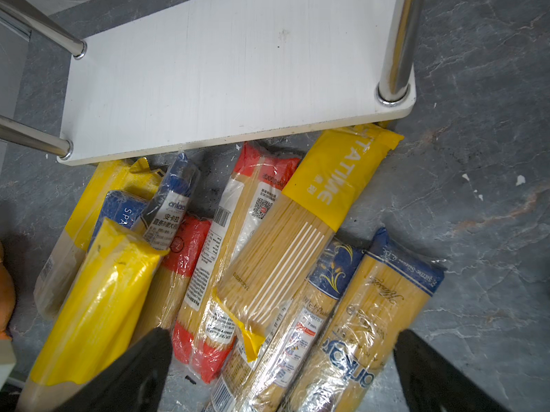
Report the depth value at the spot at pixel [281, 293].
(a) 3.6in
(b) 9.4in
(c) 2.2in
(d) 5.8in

b

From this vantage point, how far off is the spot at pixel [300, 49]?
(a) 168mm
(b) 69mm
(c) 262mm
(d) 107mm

c

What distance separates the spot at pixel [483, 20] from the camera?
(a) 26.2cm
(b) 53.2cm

a

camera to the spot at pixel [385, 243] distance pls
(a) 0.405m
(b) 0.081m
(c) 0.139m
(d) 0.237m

d

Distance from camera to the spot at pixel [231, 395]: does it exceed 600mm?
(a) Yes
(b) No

b

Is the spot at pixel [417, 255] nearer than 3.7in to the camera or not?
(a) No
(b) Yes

a

